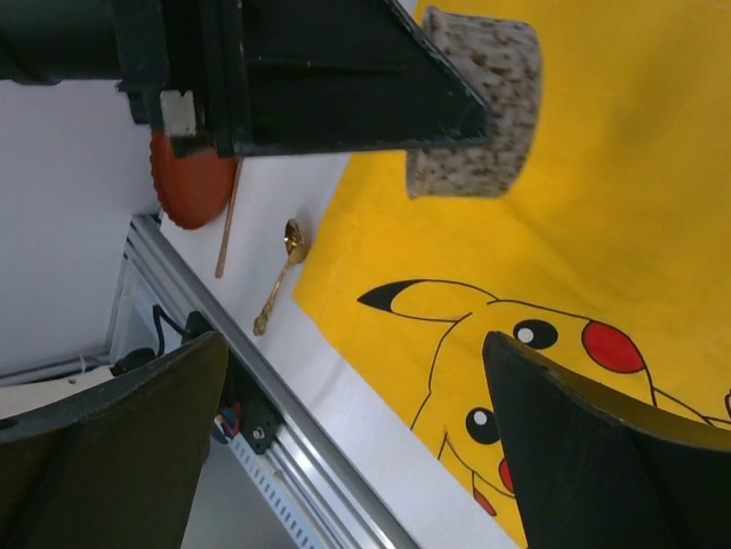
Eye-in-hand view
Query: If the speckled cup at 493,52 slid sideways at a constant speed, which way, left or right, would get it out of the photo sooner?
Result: right
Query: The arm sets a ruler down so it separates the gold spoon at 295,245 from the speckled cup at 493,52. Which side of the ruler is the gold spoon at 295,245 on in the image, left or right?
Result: left
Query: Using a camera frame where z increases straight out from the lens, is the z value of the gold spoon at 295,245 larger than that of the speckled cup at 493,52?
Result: yes
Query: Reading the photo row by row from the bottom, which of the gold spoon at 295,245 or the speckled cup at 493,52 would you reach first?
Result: the gold spoon
